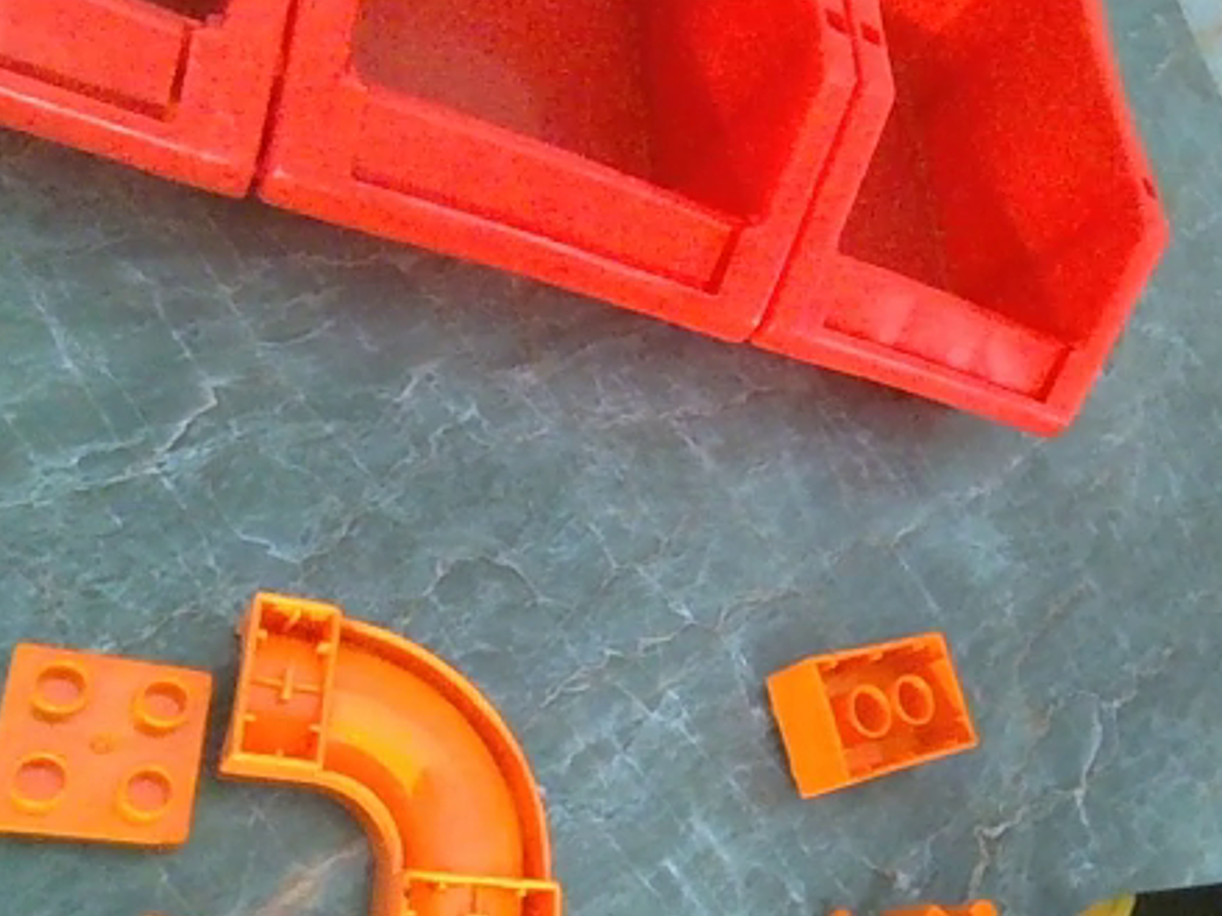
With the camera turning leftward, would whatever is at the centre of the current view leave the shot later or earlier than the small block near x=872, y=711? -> later
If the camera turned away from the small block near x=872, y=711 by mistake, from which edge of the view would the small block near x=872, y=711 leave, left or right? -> right
